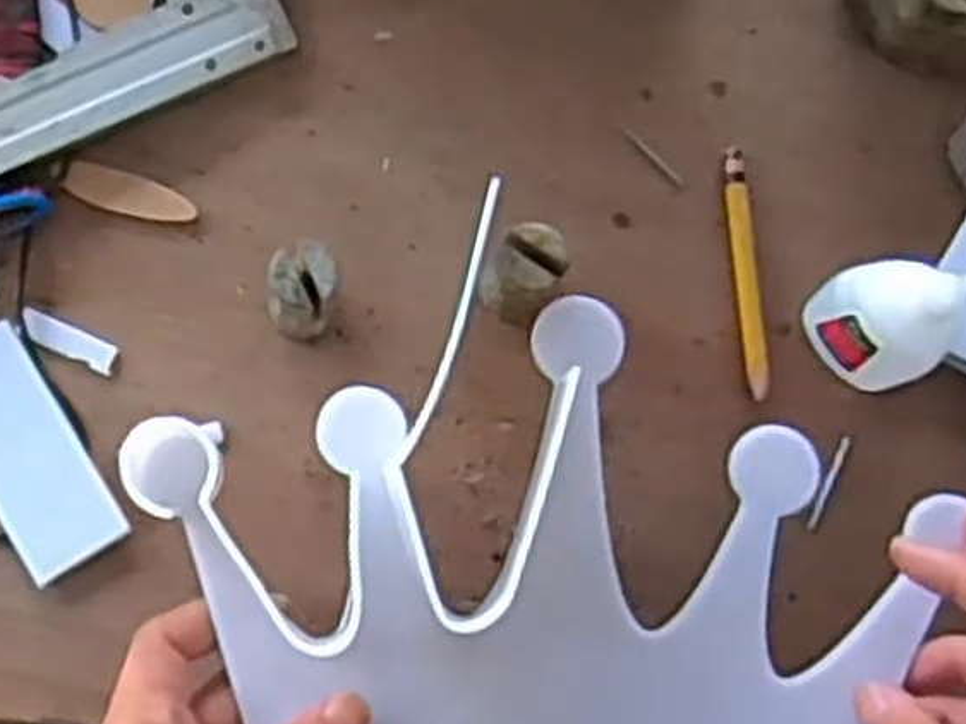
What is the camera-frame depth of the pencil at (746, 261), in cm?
52.1
